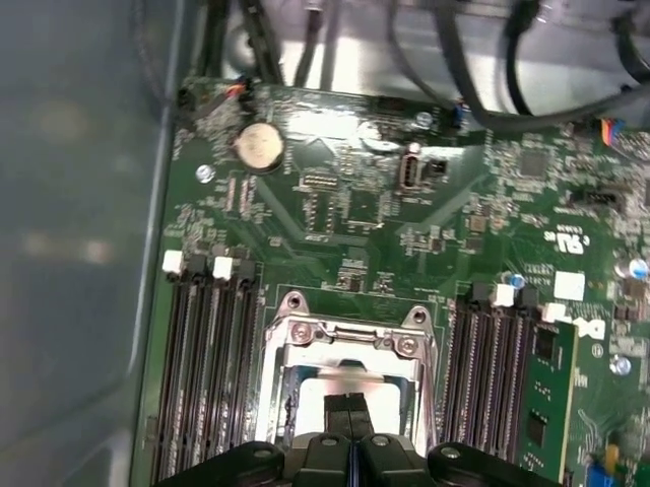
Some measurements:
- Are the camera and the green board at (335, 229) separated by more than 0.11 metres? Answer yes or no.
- yes
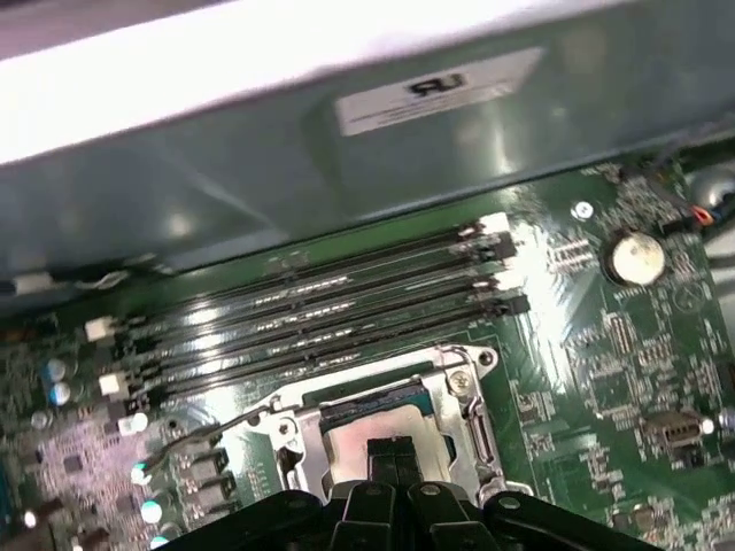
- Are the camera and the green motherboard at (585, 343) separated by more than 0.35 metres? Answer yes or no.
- no
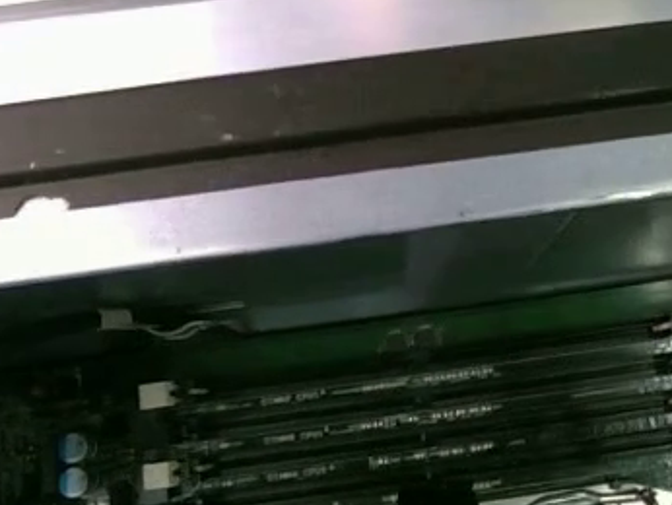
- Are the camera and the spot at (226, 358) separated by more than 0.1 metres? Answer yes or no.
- yes
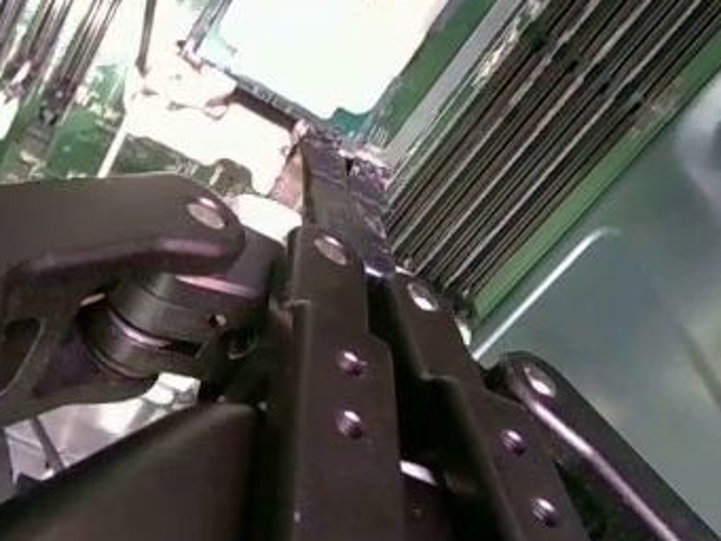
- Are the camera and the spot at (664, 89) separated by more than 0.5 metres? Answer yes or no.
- no
